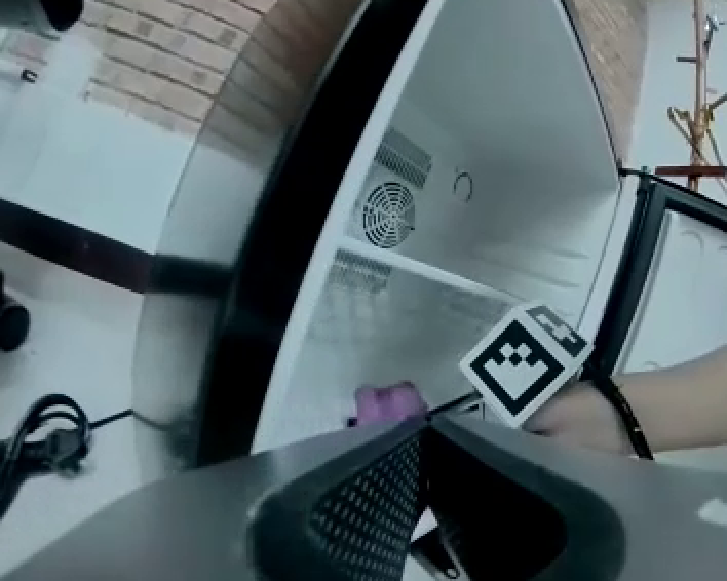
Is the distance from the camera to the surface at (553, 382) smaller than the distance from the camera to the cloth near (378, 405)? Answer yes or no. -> Yes.
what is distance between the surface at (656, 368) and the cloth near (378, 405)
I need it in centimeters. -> 33.2 cm.
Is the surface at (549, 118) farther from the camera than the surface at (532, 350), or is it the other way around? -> The surface at (549, 118).
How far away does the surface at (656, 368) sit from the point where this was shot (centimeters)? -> 26.2 cm.
